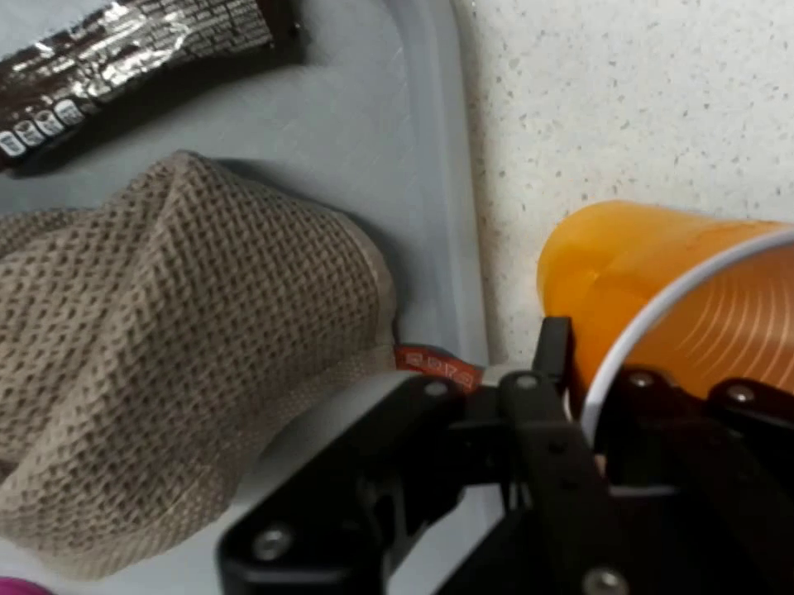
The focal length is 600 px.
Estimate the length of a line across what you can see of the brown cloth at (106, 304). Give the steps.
Actual span: about 12.2 cm
Edge pixels: (28, 213), (247, 470)
Span in pixels = sqrt((247 - 28)^2 + (470 - 213)^2) = 338 px
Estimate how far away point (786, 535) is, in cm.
7.6
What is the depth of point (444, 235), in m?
0.23
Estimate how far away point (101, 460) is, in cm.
17.5
